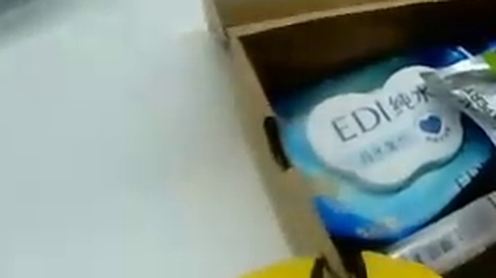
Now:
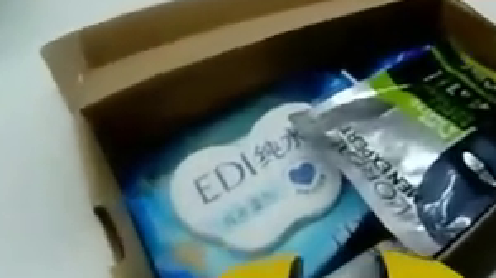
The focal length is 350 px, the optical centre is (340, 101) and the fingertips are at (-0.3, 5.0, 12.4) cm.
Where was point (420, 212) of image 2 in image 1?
out of view
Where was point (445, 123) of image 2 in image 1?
out of view
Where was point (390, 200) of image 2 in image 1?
out of view
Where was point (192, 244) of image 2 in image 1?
[327, 177]
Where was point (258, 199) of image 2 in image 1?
[392, 141]
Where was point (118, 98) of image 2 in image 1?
[271, 38]
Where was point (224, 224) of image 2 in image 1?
[360, 160]
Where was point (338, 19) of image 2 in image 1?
[454, 0]
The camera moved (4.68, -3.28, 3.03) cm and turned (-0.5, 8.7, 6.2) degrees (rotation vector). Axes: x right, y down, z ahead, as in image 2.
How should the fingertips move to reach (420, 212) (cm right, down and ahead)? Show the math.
Match in image 1: out of view, so can't triangulate
Depth: about 15.9 cm
Right of the camera: about 3.9 cm
Down from the camera: about 5.3 cm
From the fingertips = (right, down, depth) - fingertips = (3.9, 5.3, 15.9) - (-0.3, 5.0, 12.4) = (4.2, 0.3, 3.5) cm
Between the fingers? no
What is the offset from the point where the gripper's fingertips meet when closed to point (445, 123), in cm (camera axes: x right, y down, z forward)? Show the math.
Match in image 1: out of view, so can't triangulate
Depth: about 20.8 cm
Right of the camera: about 6.5 cm
Down from the camera: about 1.3 cm
From the fingertips = (right, down, depth) - fingertips = (6.5, 1.3, 20.8) - (-0.3, 5.0, 12.4) = (6.8, -3.7, 8.4) cm
Between the fingers? no
